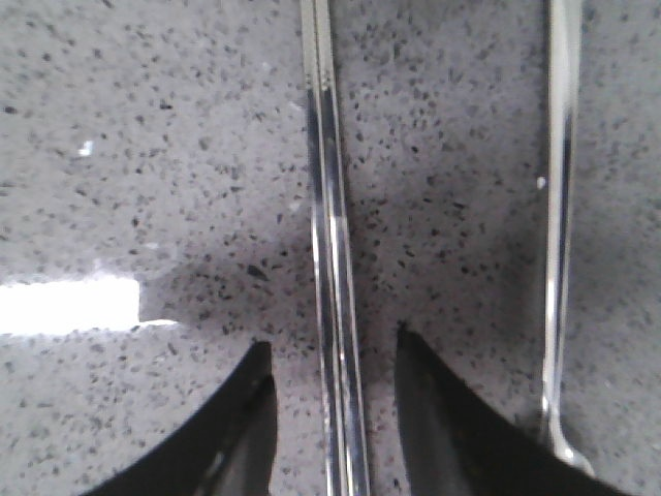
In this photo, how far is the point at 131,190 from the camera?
141 mm

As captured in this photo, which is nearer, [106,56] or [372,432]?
[106,56]

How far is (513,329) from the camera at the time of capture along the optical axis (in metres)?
0.155

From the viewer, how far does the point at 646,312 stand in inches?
6.20

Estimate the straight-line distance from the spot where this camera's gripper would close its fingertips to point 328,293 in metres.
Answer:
0.036

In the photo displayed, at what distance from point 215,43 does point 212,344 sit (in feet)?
0.276

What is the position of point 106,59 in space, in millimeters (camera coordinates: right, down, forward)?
(-58, -47, 136)

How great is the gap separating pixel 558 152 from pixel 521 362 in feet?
0.209

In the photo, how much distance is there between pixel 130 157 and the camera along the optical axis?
140mm

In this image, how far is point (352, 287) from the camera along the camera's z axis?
149 millimetres

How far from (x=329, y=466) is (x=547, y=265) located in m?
0.090

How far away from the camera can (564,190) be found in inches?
5.89

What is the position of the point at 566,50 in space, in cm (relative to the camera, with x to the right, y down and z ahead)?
(6.7, -5.2, 14.3)

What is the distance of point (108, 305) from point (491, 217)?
113mm

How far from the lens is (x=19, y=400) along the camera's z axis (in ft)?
0.483

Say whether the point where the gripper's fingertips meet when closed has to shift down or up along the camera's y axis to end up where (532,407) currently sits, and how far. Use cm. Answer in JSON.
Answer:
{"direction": "down", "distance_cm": 2.1}

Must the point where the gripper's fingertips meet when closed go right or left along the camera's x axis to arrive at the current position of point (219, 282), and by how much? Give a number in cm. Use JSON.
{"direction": "left", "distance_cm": 3.4}

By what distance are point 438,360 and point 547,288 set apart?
0.070m

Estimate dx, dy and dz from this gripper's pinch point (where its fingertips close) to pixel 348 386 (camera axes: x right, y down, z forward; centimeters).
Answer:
(0.3, 1.3, 3.7)

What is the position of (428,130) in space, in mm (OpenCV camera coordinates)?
(29, -30, 145)

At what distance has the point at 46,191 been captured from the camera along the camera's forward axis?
0.458 feet

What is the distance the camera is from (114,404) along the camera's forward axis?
0.490ft

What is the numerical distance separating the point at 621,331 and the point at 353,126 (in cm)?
10.3
